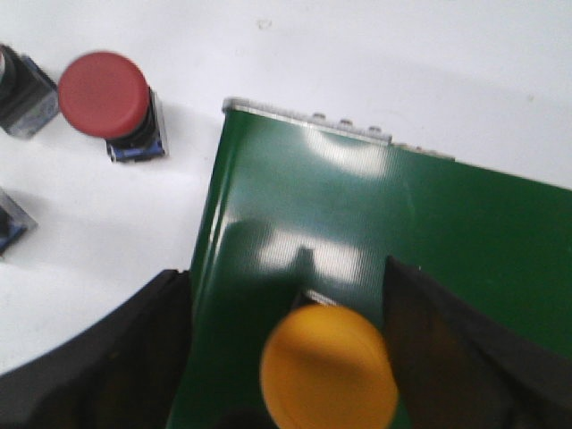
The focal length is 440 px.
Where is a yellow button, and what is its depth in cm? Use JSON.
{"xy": [326, 377], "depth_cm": 11.9}
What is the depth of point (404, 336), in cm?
11.0
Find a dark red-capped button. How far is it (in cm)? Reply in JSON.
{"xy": [102, 88], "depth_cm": 19.8}
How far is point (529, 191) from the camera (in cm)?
21.5
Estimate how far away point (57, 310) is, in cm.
25.5
